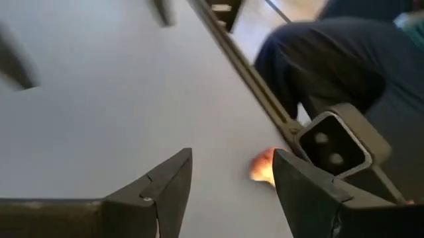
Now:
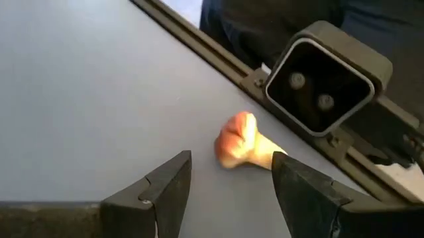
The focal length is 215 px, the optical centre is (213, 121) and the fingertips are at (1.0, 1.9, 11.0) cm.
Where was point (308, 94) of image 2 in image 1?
[327, 150]
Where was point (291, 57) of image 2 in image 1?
[322, 122]
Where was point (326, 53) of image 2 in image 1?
[344, 128]
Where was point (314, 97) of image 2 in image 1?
[330, 153]
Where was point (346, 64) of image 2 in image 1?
[356, 139]
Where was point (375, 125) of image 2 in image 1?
[369, 186]
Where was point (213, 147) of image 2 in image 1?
[247, 164]
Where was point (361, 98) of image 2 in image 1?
[360, 163]
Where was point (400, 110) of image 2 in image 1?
[389, 182]
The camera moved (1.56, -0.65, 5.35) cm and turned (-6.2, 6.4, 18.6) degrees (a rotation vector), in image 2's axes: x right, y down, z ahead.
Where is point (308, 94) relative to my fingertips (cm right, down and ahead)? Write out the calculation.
Match in image 1: (327, 150)
Lens distortion: small
Corrected for the turn = (327, 150) rotated by (6.2, -6.4, -18.6) degrees = (298, 94)
Disparity in x = 298 − 308 = -10 px
Pixels from centre = 298 − 213 = 85 px
Depth = (focal length × move right − pixels from centre × move ahead) / disparity = (215 × 1.56 − 85 × 5.35) / (-10) = (335.4 − 454.75) / (-10) = -119.35 / (-10) = 11.9 cm
Right of the camera = (x − centre x) × depth / focal length = (308 − 213) × 11.9 / 215 = 5.3 cm
Down from the camera = (y − centre y) × depth / focal length = (94 − 121) × 11.9 / 215 = -1.5 cm
From the fingertips = (right, down, depth) − fingertips = (5.3, -1.5, 11.9) − (1.0, 1.9, 11.0) = (4.3, -3.4, 0.9) cm
Between the fingers? no
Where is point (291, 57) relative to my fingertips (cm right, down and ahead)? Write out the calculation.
Match in image 1: (322, 122)
Lens distortion: small
Corrected for the turn = (322, 122) rotated by (6.2, -6.4, -18.6) degrees = (286, 70)
Disparity in y = 70 − 57 = 13 px
Pixels from centre = 70 − 121 = -51 px
Depth = (focal length × move down − pixels from centre × move ahead) / disparity = (215 × (-0.65) − (-51) × 5.35) / 13 = (-139.75 − (-272.85)) / 13 = 133.1 / 13 = 10.2 cm
Right of the camera = (x − centre x) × depth / focal length = (291 − 213) × 10.2 / 215 = 3.7 cm
Down from the camera = (y − centre y) × depth / focal length = (57 − 121) × 10.2 / 215 = -3.0 cm
From the fingertips = (right, down, depth) − fingertips = (3.7, -3.0, 10.2) − (1.0, 1.9, 11.0) = (2.7, -4.9, -0.8) cm
Between the fingers? no
